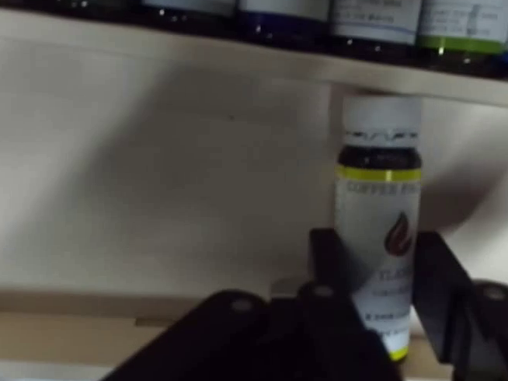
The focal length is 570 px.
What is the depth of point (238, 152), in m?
0.166
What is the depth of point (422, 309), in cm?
16.0
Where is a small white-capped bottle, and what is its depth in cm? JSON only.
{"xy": [381, 207], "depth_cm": 15.3}
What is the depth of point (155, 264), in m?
0.173
